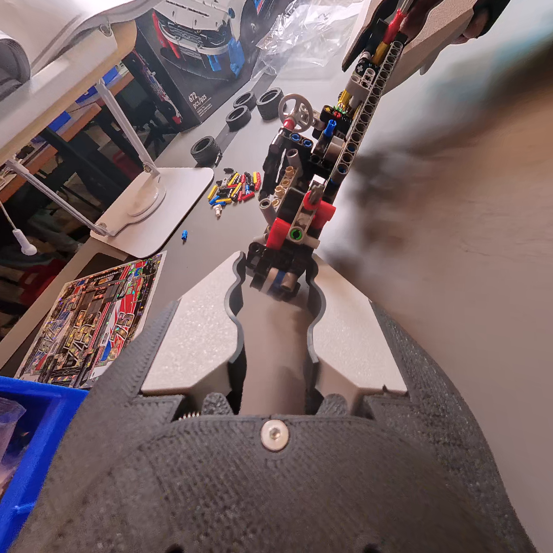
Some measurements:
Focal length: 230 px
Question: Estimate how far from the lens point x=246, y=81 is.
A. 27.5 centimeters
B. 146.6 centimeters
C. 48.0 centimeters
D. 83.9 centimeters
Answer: C

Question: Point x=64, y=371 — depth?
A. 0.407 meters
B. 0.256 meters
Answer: B

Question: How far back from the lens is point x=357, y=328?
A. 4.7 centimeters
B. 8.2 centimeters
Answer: B

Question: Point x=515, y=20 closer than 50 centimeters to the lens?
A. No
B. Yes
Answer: B

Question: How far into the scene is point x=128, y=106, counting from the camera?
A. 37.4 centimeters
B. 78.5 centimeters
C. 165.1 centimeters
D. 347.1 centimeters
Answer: C

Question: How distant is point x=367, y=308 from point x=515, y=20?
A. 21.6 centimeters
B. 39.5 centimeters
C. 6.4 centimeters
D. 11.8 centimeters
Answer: B

